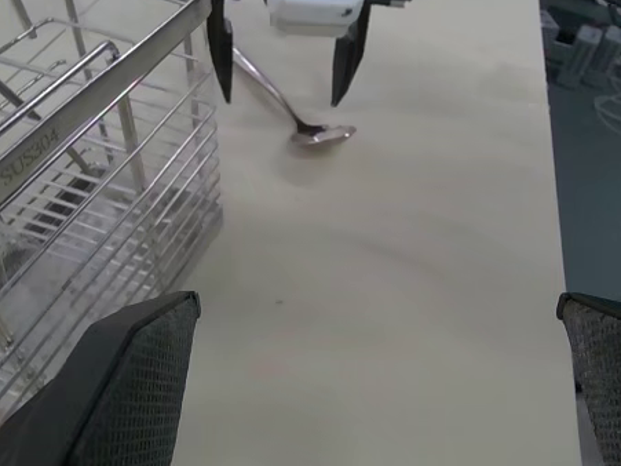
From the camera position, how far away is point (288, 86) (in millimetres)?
415

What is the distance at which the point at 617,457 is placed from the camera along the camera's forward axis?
79 millimetres

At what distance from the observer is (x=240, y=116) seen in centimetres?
38.7

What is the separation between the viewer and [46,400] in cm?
6.4

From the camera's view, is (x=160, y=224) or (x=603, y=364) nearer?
(x=603, y=364)

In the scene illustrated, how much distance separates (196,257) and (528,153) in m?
0.247

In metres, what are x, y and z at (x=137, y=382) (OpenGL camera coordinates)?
(-0.023, -0.020, -0.071)

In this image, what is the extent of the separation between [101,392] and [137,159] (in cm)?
15.6

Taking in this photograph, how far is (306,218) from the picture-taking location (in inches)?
12.84

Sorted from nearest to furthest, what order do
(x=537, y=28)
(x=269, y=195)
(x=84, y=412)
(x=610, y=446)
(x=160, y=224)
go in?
(x=84, y=412) → (x=610, y=446) → (x=160, y=224) → (x=269, y=195) → (x=537, y=28)

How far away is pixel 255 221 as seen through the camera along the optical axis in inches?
12.67

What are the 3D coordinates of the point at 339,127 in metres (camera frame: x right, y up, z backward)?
(0.019, 0.070, -0.371)

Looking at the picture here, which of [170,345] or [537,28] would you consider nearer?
[170,345]

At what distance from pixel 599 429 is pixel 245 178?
28.3 cm

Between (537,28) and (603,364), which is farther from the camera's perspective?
(537,28)

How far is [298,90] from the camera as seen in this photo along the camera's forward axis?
16.22 inches

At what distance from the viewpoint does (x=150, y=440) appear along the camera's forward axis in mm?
74

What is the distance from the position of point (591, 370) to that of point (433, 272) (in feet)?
0.715

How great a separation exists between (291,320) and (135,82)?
5.42 inches

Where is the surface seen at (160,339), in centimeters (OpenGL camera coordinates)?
(-2.2, -1.6, -8.1)

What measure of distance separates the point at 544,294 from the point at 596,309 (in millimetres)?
231

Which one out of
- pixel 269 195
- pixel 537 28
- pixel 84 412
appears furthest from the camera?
pixel 537 28

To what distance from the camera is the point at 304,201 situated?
1.103ft
